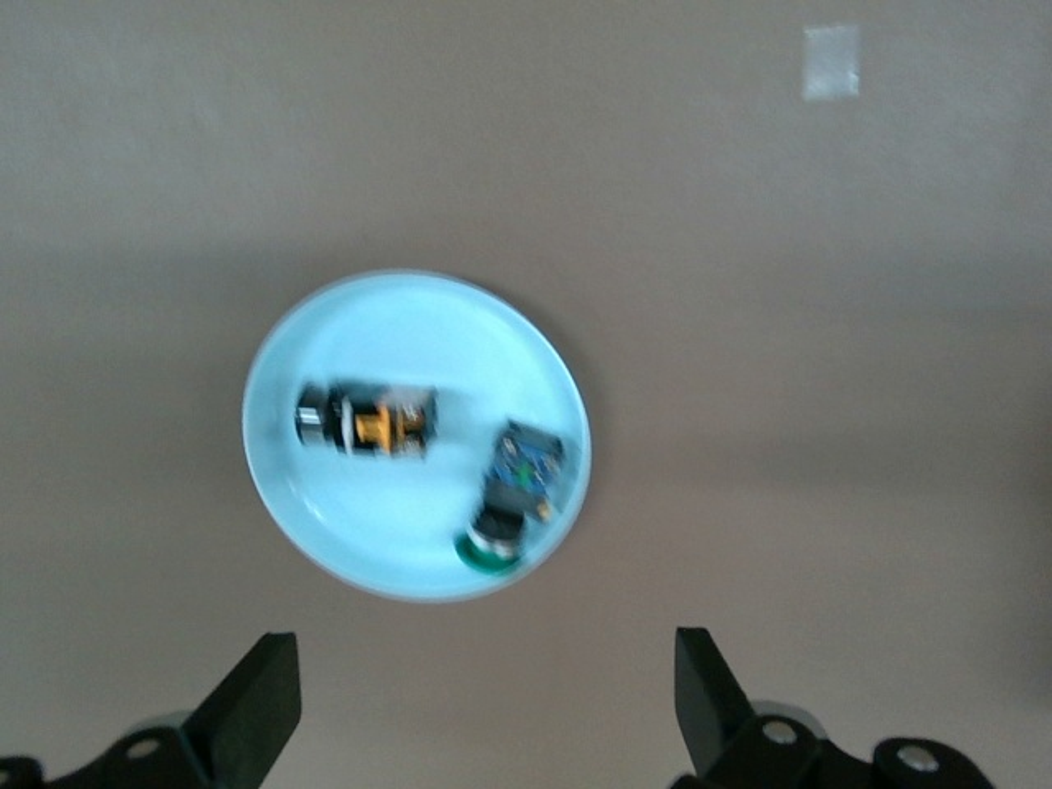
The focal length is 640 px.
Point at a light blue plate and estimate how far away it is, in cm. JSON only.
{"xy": [382, 518], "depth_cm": 37.0}
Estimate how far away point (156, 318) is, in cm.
34.4
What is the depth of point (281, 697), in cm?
14.0
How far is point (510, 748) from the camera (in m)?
0.42
